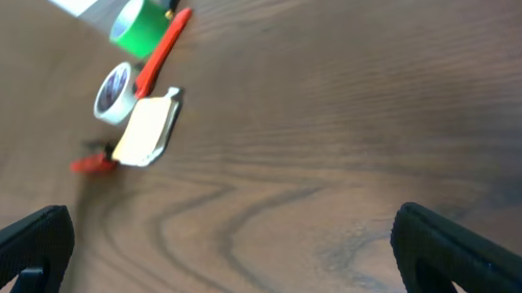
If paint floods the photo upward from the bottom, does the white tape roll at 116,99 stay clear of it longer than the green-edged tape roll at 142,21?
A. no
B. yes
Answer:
A
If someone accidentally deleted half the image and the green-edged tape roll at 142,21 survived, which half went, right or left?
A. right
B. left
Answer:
A
